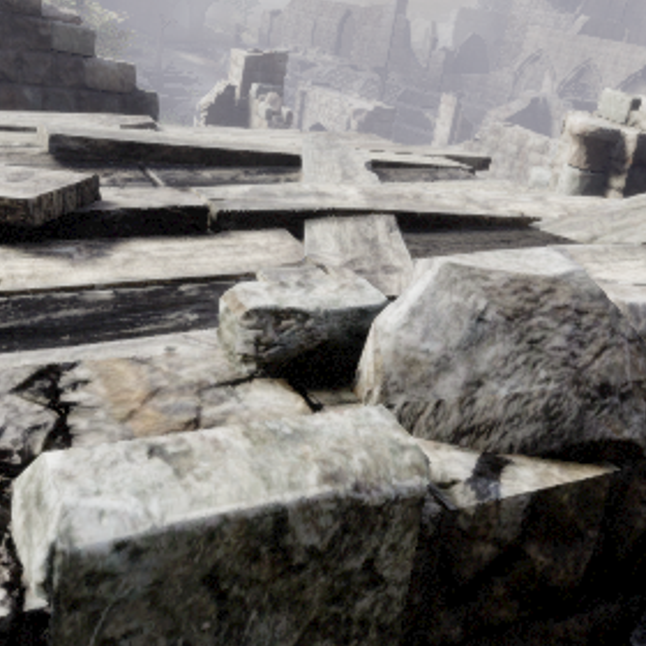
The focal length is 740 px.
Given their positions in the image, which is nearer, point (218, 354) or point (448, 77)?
point (218, 354)

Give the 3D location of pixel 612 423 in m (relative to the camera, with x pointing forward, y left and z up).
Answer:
(1.36, -0.54, -0.18)

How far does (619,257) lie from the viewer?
4453 mm

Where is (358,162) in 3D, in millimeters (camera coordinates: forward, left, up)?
(5852, -304, 1313)

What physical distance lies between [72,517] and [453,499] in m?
0.58

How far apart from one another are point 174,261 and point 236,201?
30.6 inches

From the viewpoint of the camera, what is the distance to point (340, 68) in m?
57.6

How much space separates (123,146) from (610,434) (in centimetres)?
486

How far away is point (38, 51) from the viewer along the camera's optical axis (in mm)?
9626

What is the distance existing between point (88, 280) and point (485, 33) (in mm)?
72067

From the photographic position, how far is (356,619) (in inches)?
45.2

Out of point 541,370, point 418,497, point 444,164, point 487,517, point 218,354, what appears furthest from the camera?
point 444,164

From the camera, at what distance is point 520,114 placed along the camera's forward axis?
118ft

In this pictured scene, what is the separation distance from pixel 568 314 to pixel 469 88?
55.0 meters

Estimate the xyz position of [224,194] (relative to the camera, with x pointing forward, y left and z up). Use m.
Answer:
(4.43, 0.57, 0.78)

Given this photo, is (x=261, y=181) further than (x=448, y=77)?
No

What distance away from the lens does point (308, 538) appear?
1044 mm

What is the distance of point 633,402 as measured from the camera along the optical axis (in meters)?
1.37

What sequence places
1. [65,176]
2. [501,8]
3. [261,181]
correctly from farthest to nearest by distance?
[501,8], [261,181], [65,176]

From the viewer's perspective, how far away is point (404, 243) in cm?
410

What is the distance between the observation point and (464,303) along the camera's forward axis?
139cm

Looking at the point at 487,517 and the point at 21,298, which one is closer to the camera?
the point at 487,517

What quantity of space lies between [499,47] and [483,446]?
7265 centimetres
